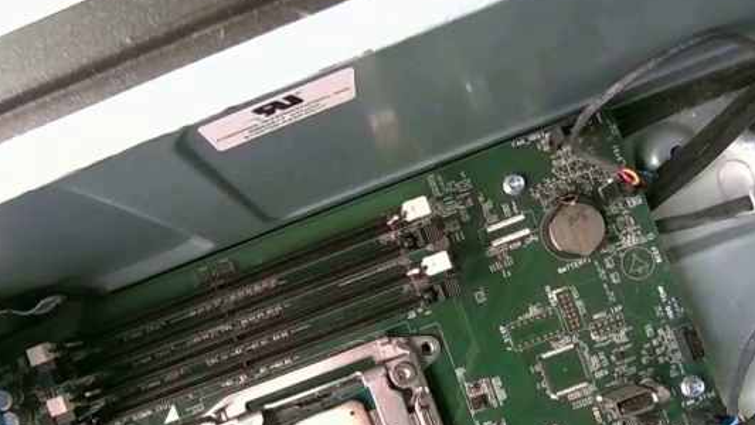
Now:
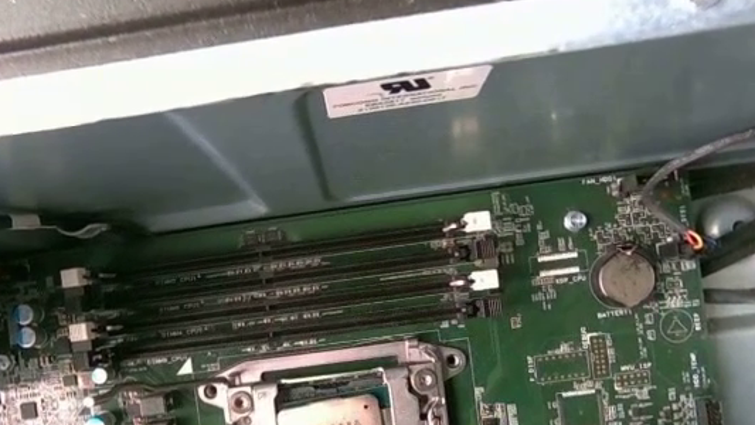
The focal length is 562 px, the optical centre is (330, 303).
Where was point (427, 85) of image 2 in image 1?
[299, 100]
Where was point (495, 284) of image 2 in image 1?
[447, 264]
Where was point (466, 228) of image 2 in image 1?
[408, 217]
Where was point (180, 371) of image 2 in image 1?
[167, 420]
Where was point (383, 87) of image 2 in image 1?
[255, 112]
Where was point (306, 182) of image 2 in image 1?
[234, 211]
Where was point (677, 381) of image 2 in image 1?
[651, 317]
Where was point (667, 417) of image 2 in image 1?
[650, 354]
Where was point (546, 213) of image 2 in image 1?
[484, 183]
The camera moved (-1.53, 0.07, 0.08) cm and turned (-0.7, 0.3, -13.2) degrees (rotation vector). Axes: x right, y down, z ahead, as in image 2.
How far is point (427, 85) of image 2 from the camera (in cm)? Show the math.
In image 1: (299, 100)
Lens distortion: small
Without the rotation = (299, 100) rotated by (0.7, -0.3, 13.2) degrees = (344, 90)
Disparity in x = 344 - 427 = -83 px
Pixels from centre = 344 - 330 = 14 px
Depth = (focal length * move right - pixels from centre * move ahead) / disparity = (562 * (-1.53) - 14 * 0.08) / (-83) = (-859.86 - 1.12) / (-83) = -860.98 / (-83) = 10.4 cm
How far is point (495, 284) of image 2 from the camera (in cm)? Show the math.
In image 1: (447, 264)
Lens distortion: small
Without the rotation = (447, 264) rotated by (0.7, -0.3, 13.2) degrees = (451, 285)
Disparity in x = 451 - 495 = -44 px
Pixels from centre = 451 - 330 = 121 px
Depth = (focal length * move right - pixels from centre * move ahead) / disparity = (562 * (-1.53) - 121 * 0.08) / (-44) = (-859.86 - 9.68) / (-44) = -869.54 / (-44) = 19.8 cm
